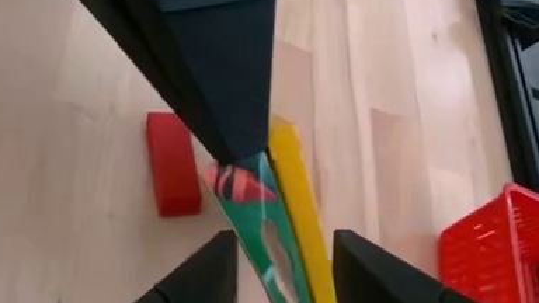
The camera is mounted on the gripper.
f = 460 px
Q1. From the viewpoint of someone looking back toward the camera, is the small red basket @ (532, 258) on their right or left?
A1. left

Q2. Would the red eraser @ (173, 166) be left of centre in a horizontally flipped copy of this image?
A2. no

